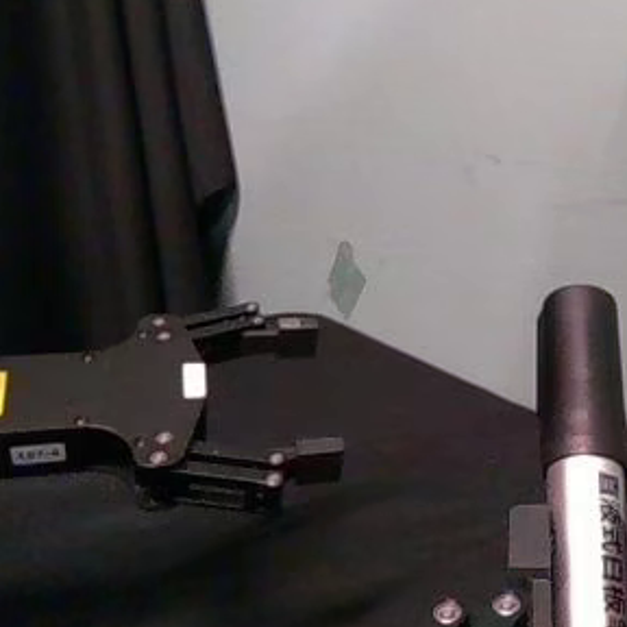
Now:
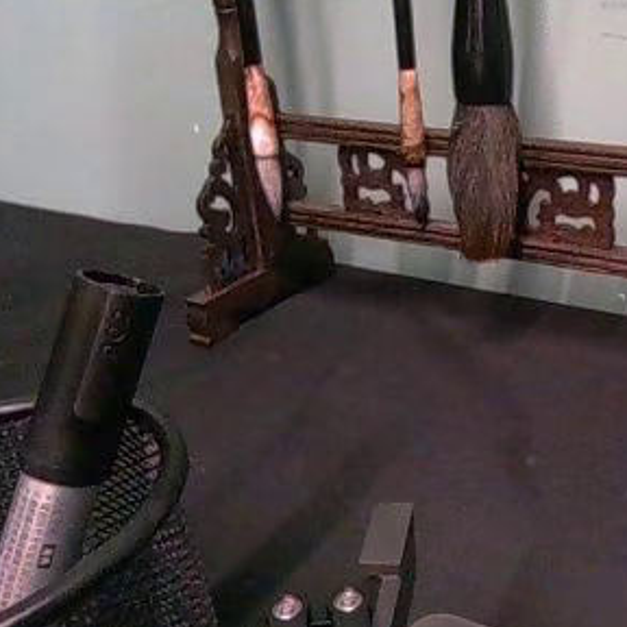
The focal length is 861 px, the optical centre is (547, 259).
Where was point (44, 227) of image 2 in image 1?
[451, 394]
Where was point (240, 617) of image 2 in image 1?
out of view
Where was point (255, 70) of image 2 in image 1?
out of view
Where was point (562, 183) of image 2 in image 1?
out of view
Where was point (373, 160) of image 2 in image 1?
out of view
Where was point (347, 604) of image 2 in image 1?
on the gripper
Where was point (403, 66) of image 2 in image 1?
out of view
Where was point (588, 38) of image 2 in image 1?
out of view
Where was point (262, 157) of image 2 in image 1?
out of view
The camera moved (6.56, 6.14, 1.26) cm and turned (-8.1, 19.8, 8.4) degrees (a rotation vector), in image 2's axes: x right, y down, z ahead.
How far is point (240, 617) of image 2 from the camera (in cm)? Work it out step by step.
Match in image 1: out of view, so can't triangulate
Estimated depth ≈ 26.3 cm
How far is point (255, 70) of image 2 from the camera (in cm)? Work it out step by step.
Match in image 1: out of view, so can't triangulate
Estimated depth ≈ 39.7 cm
